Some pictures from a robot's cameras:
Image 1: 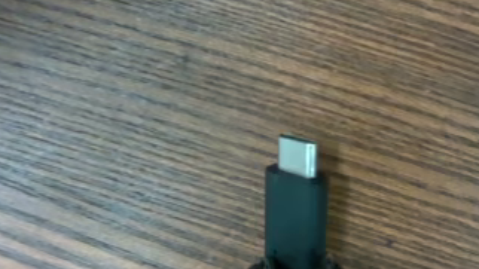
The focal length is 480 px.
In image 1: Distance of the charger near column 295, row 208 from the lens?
0.09 meters
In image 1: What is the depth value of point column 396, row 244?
0.09 meters
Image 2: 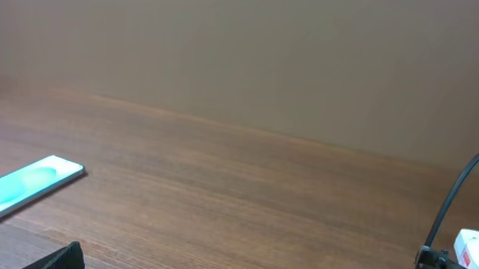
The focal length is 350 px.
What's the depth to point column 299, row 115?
0.61 meters
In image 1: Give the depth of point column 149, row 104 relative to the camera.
0.10 meters
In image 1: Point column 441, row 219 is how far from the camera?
0.09 meters
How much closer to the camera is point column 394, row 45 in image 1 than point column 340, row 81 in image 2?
0.48 meters
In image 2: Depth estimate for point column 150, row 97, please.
0.71 meters
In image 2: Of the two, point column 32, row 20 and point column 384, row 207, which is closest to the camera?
point column 384, row 207
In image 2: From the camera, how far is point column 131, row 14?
0.65 meters
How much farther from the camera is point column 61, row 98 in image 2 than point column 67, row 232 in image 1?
0.59 meters
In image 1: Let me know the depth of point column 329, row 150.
0.09 meters
